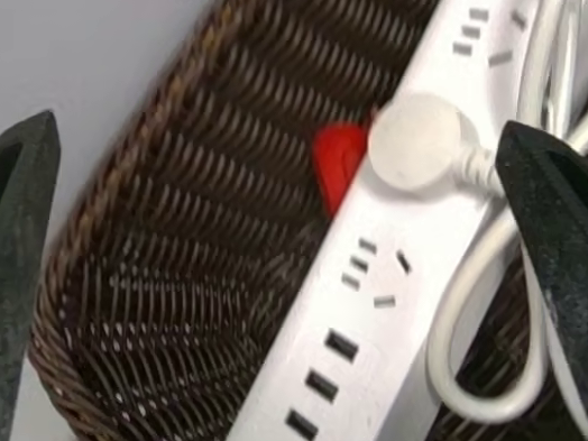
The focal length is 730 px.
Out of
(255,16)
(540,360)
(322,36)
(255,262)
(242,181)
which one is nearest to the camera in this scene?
(540,360)

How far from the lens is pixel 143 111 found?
0.258 m

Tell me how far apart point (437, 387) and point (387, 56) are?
14.0 centimetres

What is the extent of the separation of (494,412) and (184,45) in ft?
0.515

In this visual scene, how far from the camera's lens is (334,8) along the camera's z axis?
0.269 meters

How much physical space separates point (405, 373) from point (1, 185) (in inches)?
6.07

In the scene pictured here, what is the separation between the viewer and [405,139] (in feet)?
0.748

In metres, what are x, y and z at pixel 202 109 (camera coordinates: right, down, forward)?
(-0.034, -0.041, 0.263)

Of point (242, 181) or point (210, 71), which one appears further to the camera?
point (242, 181)

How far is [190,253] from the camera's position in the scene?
303mm

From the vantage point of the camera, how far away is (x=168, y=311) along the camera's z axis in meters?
0.302

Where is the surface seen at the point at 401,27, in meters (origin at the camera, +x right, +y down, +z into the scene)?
(0.043, -0.079, 0.296)

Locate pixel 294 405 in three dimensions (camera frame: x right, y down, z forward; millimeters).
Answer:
(0, 59, 238)

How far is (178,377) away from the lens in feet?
0.940

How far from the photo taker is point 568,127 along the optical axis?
0.707 feet

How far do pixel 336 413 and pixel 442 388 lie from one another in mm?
33

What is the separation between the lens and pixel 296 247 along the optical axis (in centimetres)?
33.0

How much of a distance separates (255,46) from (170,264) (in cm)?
9.8

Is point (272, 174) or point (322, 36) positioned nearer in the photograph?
point (322, 36)

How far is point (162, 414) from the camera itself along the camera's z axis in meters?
0.267

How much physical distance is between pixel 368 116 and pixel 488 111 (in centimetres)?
9.3

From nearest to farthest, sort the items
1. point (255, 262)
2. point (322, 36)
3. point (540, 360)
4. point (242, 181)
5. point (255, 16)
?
point (540, 360) < point (255, 16) < point (322, 36) < point (242, 181) < point (255, 262)
